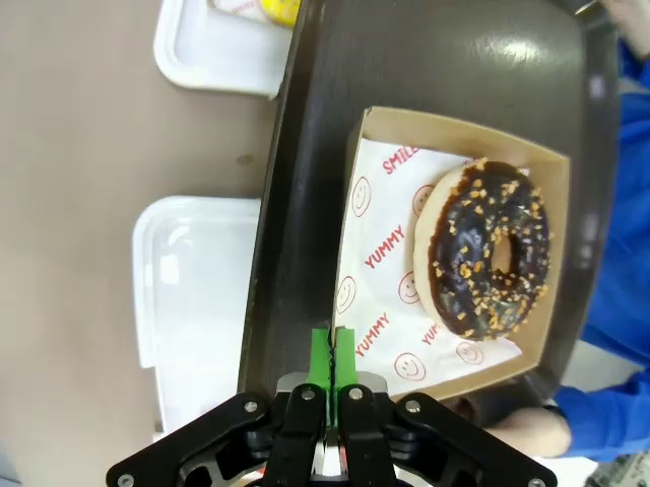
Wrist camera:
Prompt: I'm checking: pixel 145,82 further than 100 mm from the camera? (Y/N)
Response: Y

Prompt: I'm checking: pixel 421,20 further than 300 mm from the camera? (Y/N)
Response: N

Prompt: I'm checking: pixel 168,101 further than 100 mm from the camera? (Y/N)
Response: Y

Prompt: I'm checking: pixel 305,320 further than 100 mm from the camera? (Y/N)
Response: Y

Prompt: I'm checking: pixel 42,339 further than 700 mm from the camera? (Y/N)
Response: N

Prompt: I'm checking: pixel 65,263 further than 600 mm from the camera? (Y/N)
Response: N

